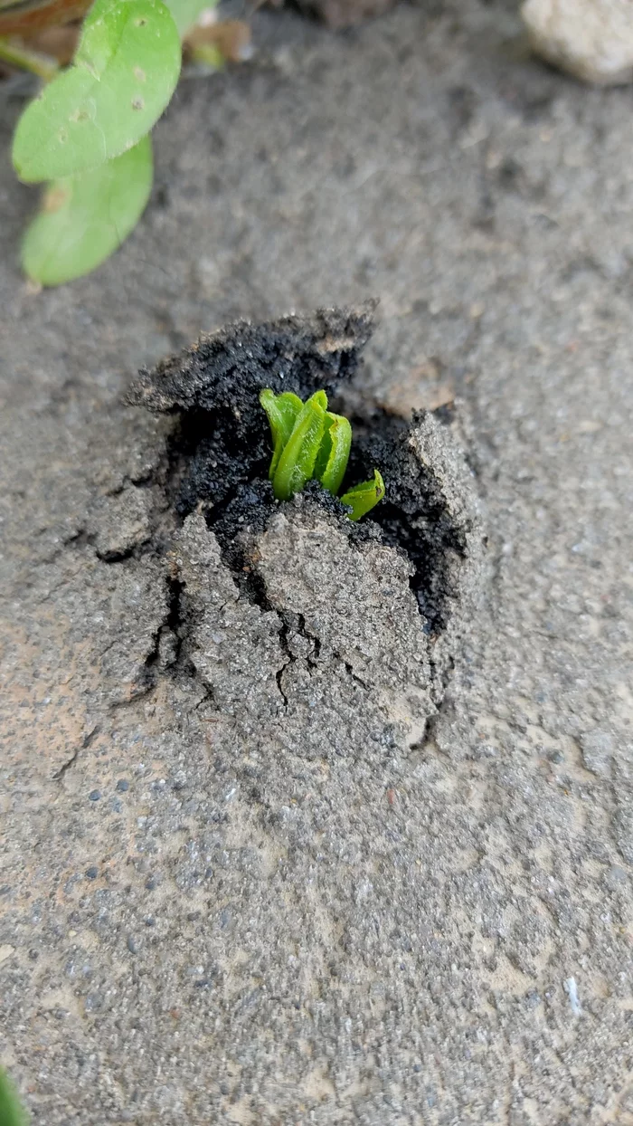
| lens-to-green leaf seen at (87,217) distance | 9.2 inches |
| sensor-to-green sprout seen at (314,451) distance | 7.7 inches |
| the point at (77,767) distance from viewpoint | 7.5 inches |
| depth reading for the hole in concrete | 8.1 inches |
